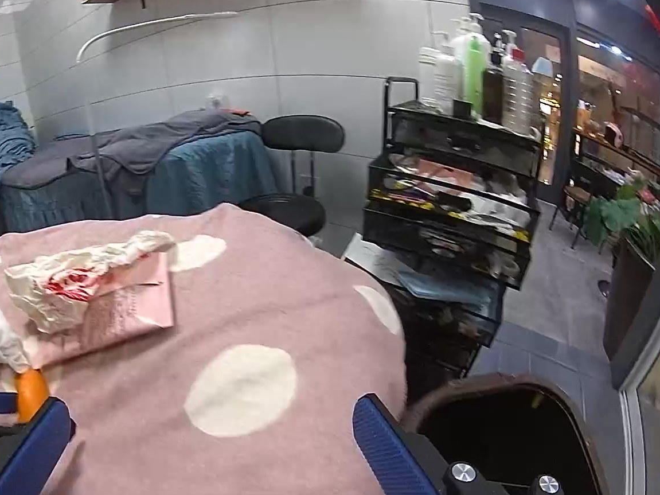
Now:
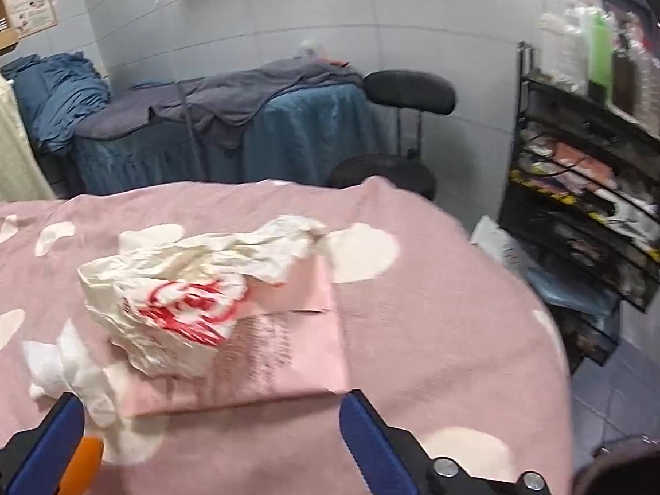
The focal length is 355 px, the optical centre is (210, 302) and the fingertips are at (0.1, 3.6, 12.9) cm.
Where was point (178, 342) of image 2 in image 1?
[64, 301]
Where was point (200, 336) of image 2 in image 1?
[78, 295]
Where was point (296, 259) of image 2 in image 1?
[140, 251]
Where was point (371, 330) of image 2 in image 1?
[195, 295]
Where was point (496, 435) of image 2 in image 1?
[282, 348]
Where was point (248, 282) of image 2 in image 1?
[110, 267]
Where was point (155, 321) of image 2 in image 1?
[51, 291]
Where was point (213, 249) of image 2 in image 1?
[93, 253]
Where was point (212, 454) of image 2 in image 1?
[91, 384]
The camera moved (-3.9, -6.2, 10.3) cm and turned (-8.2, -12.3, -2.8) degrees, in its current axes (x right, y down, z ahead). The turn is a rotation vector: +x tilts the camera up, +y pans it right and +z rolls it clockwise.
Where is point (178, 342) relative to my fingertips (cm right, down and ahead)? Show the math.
Same point in image 1: (64, 301)
Lens distortion: small
Corrected for the turn = (64, 301) rotated by (8.2, 12.3, 2.8) degrees = (147, 246)
Parallax in y = 246 - 342 = -96 px
Pixels from centre = 246 - 302 = -56 px
Depth = (focal length × move down - pixels from centre × move ahead) / parallax = (355 × (-6.2) - (-56) × 10.3) / (-96) = (-2201 - (-576.8)) / (-96) = -1624.2 / (-96) = 16.9 cm
Right of the camera = (x - centre x) × depth / focal length = (178 - 210) × 16.9 / 355 = -1.5 cm
Down from the camera = (y - centre y) × depth / focal length = (342 - 302) × 16.9 / 355 = 1.9 cm
From the fingertips = (right, down, depth) - fingertips = (-1.5, 1.9, 16.9) - (0.1, 3.6, 12.9) = (-1.6, -1.7, 4.0) cm
If I closed now, would that point be between the fingertips? no
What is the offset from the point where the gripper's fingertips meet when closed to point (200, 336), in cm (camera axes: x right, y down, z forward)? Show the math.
Same point in image 1: (78, 295)
Lens distortion: small
Corrected for the turn = (78, 295) rotated by (8.2, 12.3, 2.8) degrees = (160, 241)
Parallax in y = 241 - 336 = -95 px
Pixels from centre = 241 - 302 = -61 px
Depth = (focal length × move down - pixels from centre × move ahead) / parallax = (355 × (-6.2) - (-61) × 10.3) / (-95) = (-2201 - (-628.3)) / (-95) = -1572.7 / (-95) = 16.6 cm
Right of the camera = (x - centre x) × depth / focal length = (200 - 210) × 16.6 / 355 = -0.5 cm
Down from the camera = (y - centre y) × depth / focal length = (336 - 302) × 16.6 / 355 = 1.6 cm
From the fingertips = (right, down, depth) - fingertips = (-0.5, 1.6, 16.6) - (0.1, 3.6, 12.9) = (-0.6, -2.0, 3.7) cm
If I closed now, would that point be between the fingertips? no
